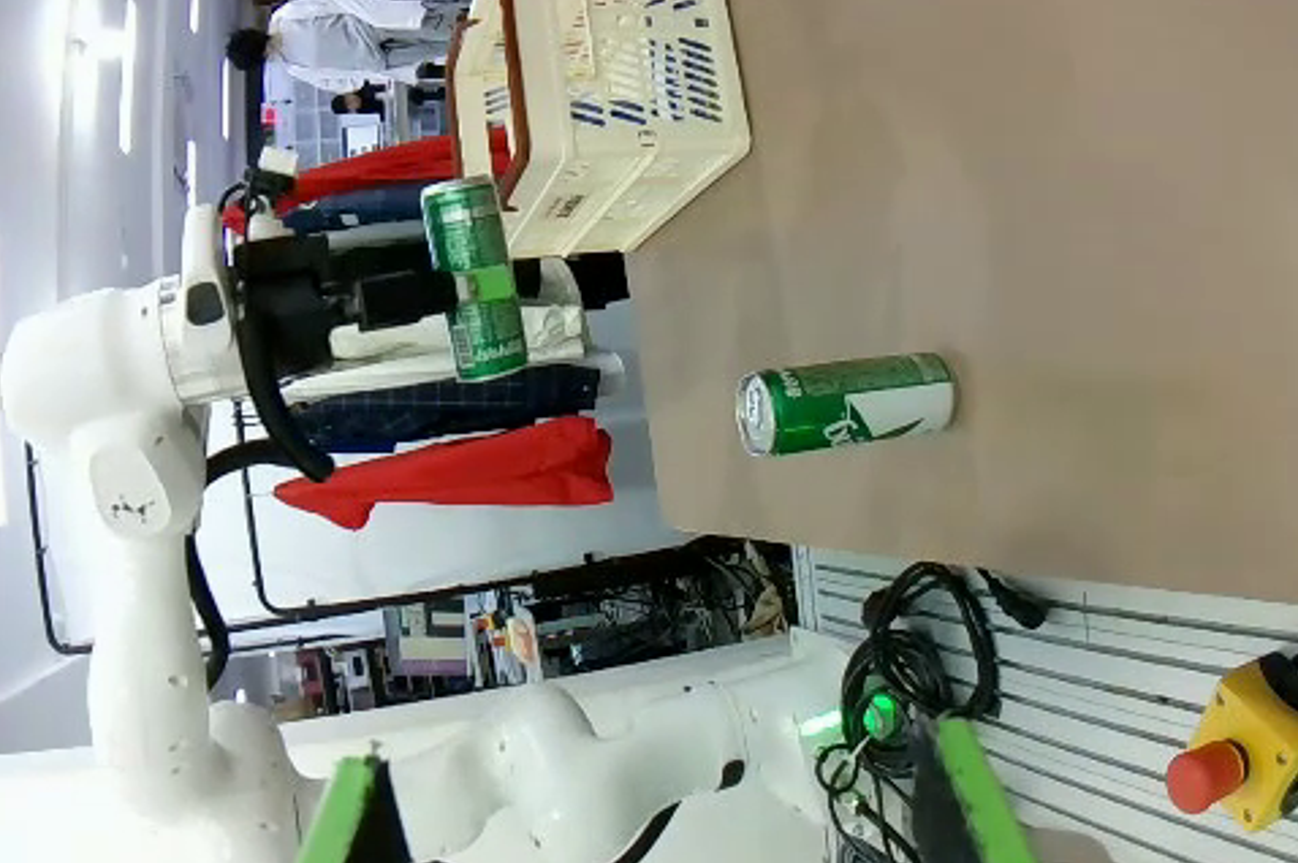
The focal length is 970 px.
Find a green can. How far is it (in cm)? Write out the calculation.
Pixel: (465, 223)
Endpoints: (455, 183), (495, 377)
Apparent size = √((495 − 455)² + (377 − 183)²) = 198 px
Physical size ≈ 13.0 cm
Depth = focal length × physical size ÷ apparent size = 970 × 13.0 ÷ 198 = 63.7 cm
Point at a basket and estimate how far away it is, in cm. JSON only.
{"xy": [590, 47], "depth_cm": 77.3}
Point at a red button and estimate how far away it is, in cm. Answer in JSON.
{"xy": [1207, 772], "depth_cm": 47.5}
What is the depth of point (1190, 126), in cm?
38.4
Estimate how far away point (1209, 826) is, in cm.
58.1
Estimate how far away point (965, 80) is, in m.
0.534
